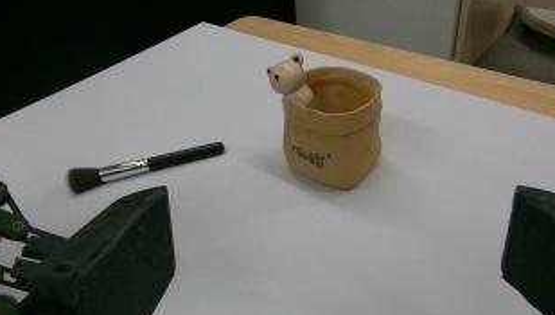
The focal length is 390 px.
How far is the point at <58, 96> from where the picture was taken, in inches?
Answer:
21.3in
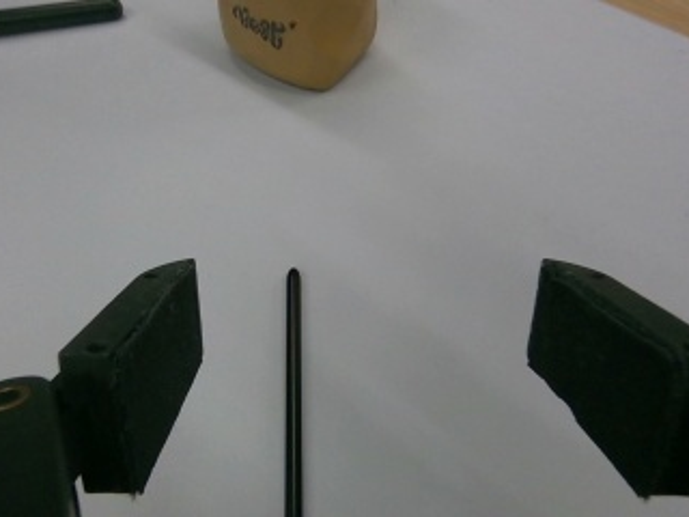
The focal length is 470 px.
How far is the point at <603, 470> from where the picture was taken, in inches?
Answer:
6.6in
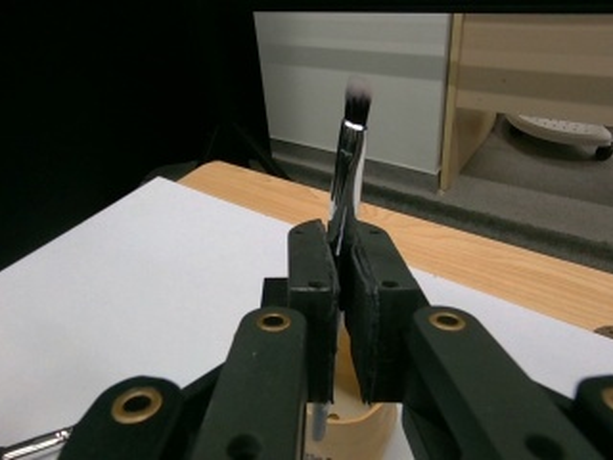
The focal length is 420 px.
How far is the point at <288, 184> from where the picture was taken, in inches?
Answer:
22.1in
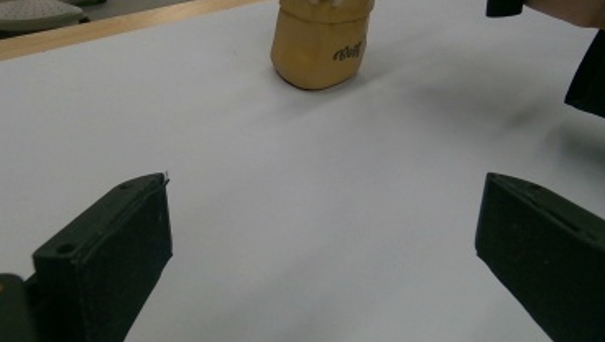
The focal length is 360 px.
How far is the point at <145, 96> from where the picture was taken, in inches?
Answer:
11.3in
